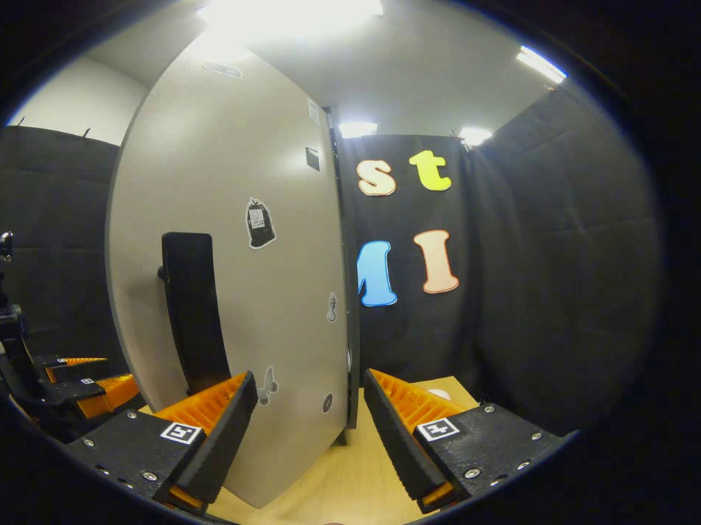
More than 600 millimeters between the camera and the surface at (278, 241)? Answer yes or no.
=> No
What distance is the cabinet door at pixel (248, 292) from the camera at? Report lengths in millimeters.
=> The depth is 181 millimeters.
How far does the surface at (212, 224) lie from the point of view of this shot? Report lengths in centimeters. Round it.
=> 15 centimeters from the camera.
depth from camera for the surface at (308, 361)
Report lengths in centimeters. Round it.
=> Estimated at 27 centimeters.
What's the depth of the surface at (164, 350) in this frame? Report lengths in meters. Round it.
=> I'd say 0.10 meters.
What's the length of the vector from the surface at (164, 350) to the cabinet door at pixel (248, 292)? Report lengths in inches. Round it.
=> I get 4 inches.
